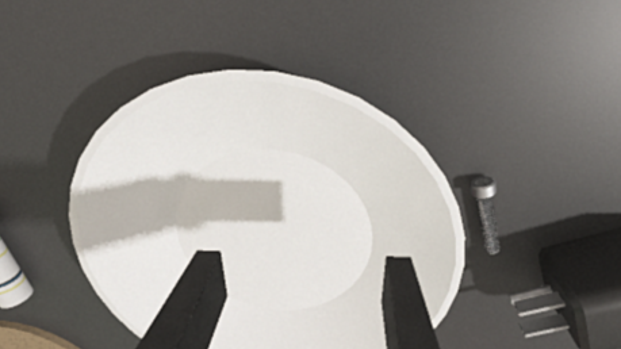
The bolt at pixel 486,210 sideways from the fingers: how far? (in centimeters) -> 6.8 cm to the right
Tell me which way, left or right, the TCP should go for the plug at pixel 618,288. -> right
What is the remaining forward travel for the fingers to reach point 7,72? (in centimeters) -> 5.1 cm
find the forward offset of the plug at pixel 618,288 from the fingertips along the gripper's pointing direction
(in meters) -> 0.016 m
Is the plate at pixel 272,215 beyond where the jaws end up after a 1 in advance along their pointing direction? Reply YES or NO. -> YES
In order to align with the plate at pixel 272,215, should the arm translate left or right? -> left
